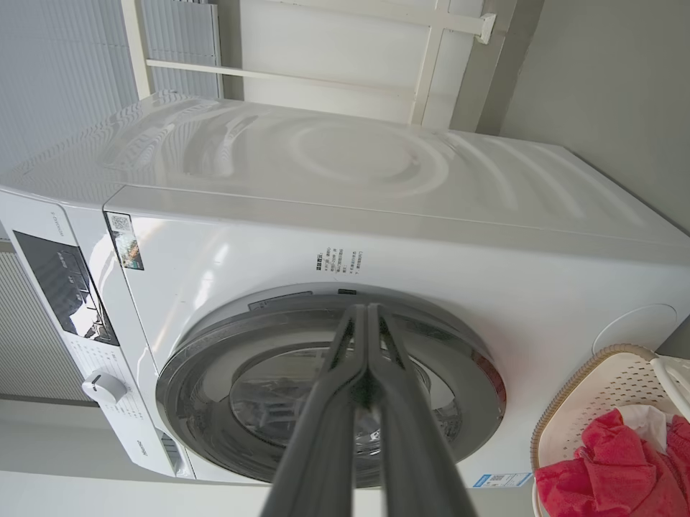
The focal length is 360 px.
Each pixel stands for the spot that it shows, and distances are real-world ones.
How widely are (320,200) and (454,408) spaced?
1.154 feet

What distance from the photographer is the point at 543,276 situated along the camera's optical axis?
403 millimetres

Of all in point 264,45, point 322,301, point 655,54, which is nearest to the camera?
point 322,301

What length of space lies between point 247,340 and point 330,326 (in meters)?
0.10

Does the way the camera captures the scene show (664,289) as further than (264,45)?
No

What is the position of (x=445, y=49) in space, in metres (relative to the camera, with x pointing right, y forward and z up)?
(0.322, 1.099, 0.671)

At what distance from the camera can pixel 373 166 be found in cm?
50.7

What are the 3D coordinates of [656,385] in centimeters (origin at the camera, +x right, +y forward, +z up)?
(42.1, 44.6, -17.2)

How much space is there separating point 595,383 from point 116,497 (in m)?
2.00

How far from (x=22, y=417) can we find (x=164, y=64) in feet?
6.62

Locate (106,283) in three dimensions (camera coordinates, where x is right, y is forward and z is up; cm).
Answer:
(-28.6, 42.0, -3.1)

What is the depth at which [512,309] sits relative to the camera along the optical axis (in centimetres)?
43.3

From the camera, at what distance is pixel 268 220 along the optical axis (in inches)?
14.77

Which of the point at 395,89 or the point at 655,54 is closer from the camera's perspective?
the point at 655,54

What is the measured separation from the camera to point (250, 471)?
0.59 metres

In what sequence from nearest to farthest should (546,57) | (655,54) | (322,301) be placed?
(322,301) < (655,54) < (546,57)

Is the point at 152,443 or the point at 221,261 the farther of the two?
the point at 152,443

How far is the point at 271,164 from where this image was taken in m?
0.48

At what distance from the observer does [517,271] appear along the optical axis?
1.310 feet

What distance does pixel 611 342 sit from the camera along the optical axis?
46.0 cm

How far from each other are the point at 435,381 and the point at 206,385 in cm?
31.0

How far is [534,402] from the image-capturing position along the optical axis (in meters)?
0.55

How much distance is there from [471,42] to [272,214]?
3.502 ft
